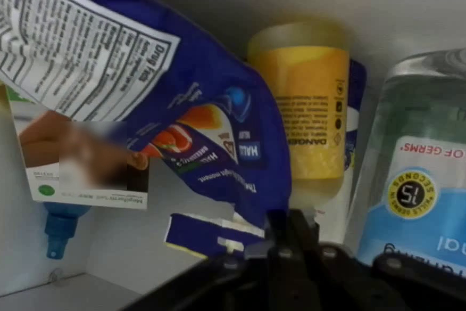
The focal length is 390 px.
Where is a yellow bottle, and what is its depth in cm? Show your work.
Pixel: (297, 51)
Edge pixels: (296, 23), (308, 211)
Size in the image = sqrt((308 - 296)^2 + (211 - 23)^2) = 188 px
Real size: about 8.4 cm
Depth = focal length * real size / size in the image = 390 * 8.4 / 188 = 17.4 cm
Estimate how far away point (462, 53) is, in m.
0.175
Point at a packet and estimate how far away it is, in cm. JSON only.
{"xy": [184, 89], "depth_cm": 16.7}
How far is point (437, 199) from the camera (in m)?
0.164
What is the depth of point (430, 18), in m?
0.155
